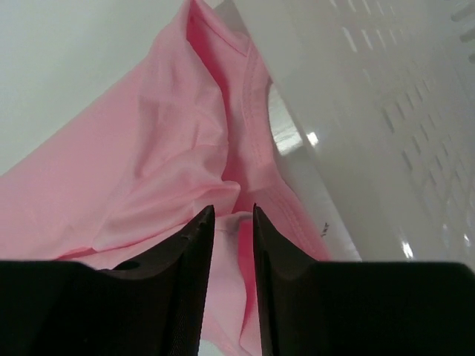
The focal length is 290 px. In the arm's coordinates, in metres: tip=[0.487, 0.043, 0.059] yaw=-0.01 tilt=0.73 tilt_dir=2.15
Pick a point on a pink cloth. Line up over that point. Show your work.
Pink cloth: at (175, 141)
Where the gripper would land: (260, 192)
Error right in the image ≈ -0.056 m
Error up in the image ≈ 0.029 m
Image right, in the arm's axes = (cos(yaw), sin(yaw)) = (cos(-0.01), sin(-0.01)) = (1.000, -0.010)
Image up, in the arm's axes = (-sin(yaw), cos(yaw)) = (0.010, 1.000)
Move = error right × image right + error up × image up = -0.056 × (1.000, -0.010) + 0.029 × (0.010, 1.000) = (-0.056, 0.030) m
Goal = tip + move = (0.487, 0.043) + (-0.056, 0.030) = (0.431, 0.073) m
Length of the move = √((-0.056)² + 0.030²) = 0.064 m
Lined up before moving (within 0.02 m)? 0.064 ≥ 0.02, so no
